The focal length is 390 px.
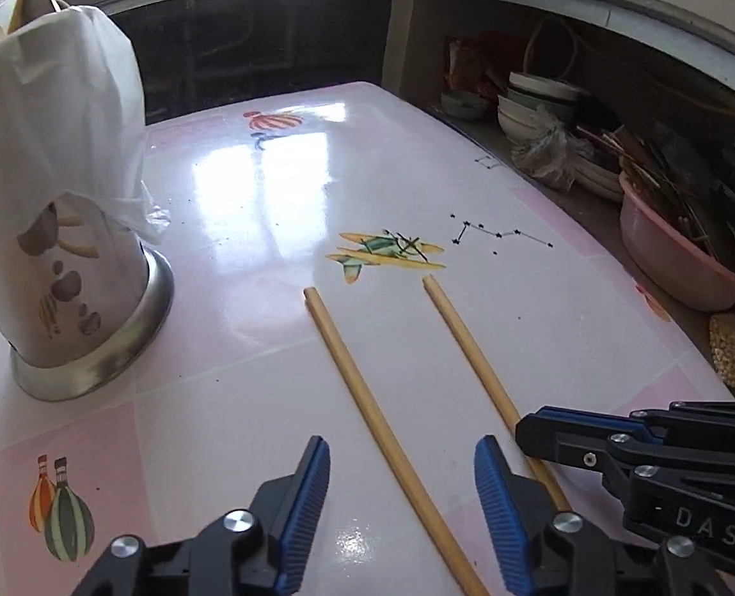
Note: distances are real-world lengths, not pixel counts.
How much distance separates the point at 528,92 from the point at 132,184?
731 millimetres

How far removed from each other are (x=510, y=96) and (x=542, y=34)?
1.260 ft

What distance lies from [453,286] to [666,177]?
1.847 feet

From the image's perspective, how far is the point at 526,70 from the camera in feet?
2.881

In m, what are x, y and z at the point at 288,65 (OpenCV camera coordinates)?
(-0.286, -0.820, 1.186)

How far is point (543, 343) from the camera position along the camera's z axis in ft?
0.653

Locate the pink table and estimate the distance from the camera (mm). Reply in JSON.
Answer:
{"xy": [268, 210], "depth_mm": 272}

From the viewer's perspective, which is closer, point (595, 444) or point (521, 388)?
point (595, 444)

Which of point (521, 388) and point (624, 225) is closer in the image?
point (521, 388)

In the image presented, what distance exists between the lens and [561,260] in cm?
25.4

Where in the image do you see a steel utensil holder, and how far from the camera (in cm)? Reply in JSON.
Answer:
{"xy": [77, 306], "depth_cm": 14.5}

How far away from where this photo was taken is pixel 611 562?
0.051 meters

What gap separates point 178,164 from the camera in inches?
13.00

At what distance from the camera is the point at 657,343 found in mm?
206

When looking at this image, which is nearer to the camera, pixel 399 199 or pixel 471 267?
pixel 471 267

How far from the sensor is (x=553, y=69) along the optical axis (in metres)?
0.898

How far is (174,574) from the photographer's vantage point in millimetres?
58

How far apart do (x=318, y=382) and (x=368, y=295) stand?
0.062m

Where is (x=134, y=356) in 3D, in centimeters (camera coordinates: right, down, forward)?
(-12.0, 2.6, 17.5)

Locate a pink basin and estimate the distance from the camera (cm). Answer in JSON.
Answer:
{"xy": [671, 255], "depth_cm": 39.0}
